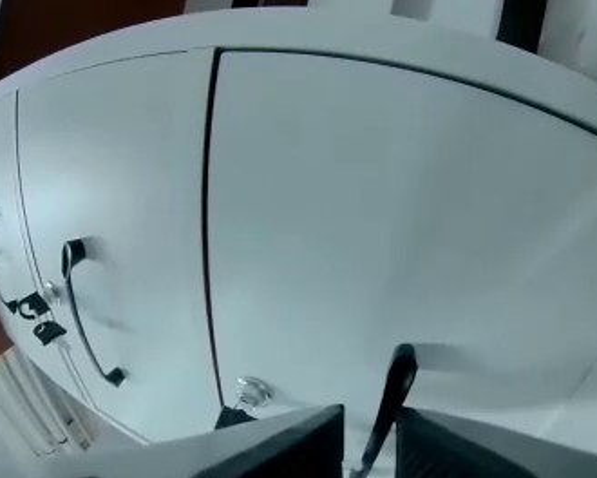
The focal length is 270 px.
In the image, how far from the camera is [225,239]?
110 millimetres

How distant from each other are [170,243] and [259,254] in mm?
45

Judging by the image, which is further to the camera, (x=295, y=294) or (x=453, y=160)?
(x=295, y=294)

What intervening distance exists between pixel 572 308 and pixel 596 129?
0.215 ft

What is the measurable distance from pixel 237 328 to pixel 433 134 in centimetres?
11.0

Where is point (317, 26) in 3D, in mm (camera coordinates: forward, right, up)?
(76, 3, 65)

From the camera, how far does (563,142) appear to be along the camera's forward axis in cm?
5.7

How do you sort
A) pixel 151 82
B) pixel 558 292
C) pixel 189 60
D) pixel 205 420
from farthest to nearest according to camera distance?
pixel 205 420 > pixel 151 82 > pixel 189 60 > pixel 558 292

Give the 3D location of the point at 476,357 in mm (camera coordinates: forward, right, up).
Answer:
(86, 69, -47)

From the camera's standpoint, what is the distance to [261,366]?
0.412 feet

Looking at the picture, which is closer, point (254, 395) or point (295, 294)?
point (295, 294)

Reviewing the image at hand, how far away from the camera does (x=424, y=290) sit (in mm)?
87

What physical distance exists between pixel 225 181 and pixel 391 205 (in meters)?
0.060

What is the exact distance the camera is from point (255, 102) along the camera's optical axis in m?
0.090

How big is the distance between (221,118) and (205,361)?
11.6 centimetres

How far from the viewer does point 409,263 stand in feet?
0.283

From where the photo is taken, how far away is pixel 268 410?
13.5 centimetres

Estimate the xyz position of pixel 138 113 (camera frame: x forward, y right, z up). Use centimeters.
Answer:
(12.6, -7.8, 6.0)

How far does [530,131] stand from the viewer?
0.061 meters

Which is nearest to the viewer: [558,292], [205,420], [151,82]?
[558,292]

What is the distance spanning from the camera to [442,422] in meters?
0.073

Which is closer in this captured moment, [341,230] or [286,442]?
[286,442]

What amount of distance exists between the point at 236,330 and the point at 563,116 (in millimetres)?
150
